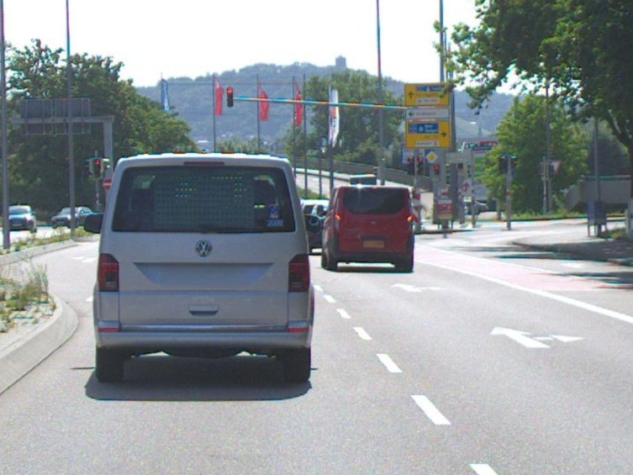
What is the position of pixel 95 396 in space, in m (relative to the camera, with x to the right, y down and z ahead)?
(-1.76, 1.26, 22.85)

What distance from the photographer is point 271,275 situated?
23.4 metres

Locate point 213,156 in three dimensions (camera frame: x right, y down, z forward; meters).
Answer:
(-0.84, -0.65, 23.45)

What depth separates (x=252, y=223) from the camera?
23414 millimetres

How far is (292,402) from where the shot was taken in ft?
73.0

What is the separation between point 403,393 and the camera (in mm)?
23375

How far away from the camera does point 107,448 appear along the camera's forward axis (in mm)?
18115

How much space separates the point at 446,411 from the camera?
21.4 meters

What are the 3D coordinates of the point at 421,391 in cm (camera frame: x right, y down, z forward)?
(87, 126, 2376)

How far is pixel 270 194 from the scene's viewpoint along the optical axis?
2350 cm

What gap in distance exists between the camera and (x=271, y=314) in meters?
23.3

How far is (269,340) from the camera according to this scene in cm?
2325
